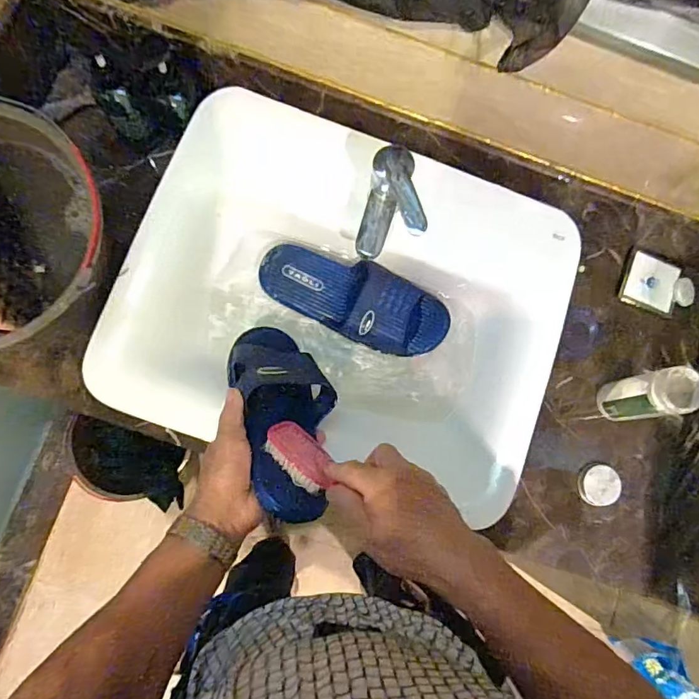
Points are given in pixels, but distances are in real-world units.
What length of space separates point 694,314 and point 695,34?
440mm

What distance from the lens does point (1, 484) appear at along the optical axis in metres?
1.284

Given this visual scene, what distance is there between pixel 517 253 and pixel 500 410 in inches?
8.55

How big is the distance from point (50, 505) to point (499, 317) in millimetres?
1344

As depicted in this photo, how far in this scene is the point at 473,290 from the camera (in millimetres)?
670

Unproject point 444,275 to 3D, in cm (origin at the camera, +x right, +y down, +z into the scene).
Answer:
(13.0, -10.0, 67.3)

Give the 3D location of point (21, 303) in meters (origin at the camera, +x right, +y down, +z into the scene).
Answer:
(-0.369, -0.051, 0.573)

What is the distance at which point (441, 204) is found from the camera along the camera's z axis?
663 millimetres

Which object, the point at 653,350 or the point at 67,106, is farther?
the point at 67,106

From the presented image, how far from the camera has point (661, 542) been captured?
675 millimetres

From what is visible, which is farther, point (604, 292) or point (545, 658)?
point (604, 292)

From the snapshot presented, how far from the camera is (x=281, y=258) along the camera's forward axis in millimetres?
705

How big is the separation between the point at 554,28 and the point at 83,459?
4.352 feet

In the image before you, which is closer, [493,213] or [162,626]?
[162,626]

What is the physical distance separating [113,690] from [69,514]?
4.117ft

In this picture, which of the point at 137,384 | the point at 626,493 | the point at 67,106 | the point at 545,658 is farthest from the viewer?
the point at 67,106

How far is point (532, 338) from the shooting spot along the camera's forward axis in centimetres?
64.1

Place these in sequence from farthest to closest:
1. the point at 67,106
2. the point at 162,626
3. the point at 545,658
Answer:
the point at 67,106 > the point at 162,626 > the point at 545,658

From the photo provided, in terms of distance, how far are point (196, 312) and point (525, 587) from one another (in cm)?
52.3

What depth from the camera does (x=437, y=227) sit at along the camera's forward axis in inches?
26.39

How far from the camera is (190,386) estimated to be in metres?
0.672

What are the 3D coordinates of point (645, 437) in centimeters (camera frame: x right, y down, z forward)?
(44.5, 13.2, 71.7)

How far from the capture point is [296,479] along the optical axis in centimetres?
49.1
